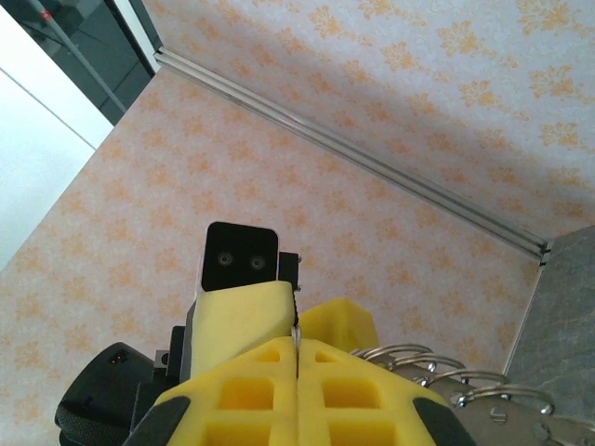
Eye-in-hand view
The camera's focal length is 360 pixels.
Pixel (171, 400) has a depth from the camera of 6.2 cm.
In camera coordinates, pixel (202, 28) has a depth of 70.7 cm.
The camera's distance to pixel (491, 23) comes out to 41.4 cm.
Of pixel (178, 180) and pixel (54, 167), the one farther from the camera is pixel (54, 167).
Relative to the camera, pixel (149, 166) sits at a depth of 79.9 cm.
The z-distance from the camera to pixel (373, 183) is 79.7 cm.
Going straight from pixel (491, 23) to pixel (178, 180) covers 63.2 cm.
The 3D distance between pixel (54, 167) and pixel (373, 183) comes to 207.0 cm.
